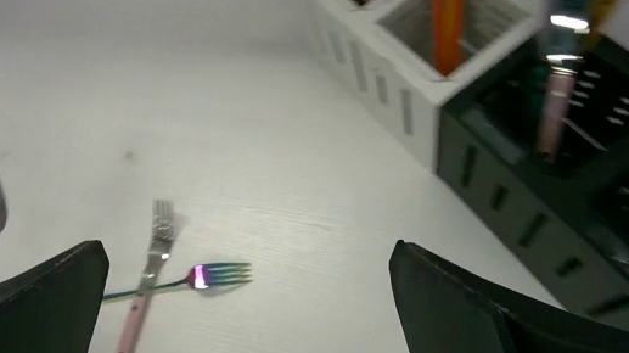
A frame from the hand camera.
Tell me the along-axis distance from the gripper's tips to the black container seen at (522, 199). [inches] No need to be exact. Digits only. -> 4
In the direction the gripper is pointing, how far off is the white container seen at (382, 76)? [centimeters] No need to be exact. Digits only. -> 23
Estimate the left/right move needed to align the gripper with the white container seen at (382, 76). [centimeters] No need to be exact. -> 11 to the right
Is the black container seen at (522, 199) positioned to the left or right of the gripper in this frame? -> right
